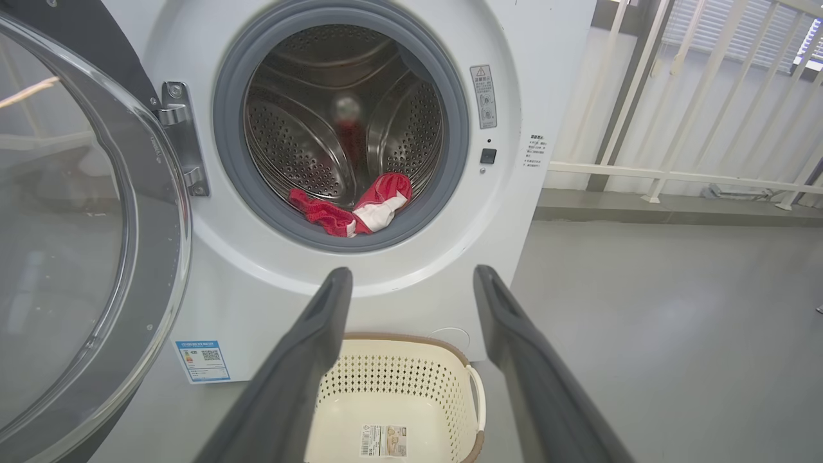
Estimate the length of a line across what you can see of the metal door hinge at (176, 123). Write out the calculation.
Actual size ~ 14.1 cm
Edge pixels: (168, 82), (192, 195)
Size in the image = sqrt((192 - 168)**2 + (195 - 82)**2) = 116 px
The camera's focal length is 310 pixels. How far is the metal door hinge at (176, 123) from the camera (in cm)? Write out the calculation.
Depth = focal length * actual size / size in the image = 310 * 14.1 / 116 = 37.7 cm
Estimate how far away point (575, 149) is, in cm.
150.4
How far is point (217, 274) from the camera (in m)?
0.455
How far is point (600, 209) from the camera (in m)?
1.469
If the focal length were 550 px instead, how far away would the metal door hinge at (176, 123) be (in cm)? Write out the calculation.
Depth = focal length * actual size / size in the image = 550 * 14.1 / 116 = 66.9 cm
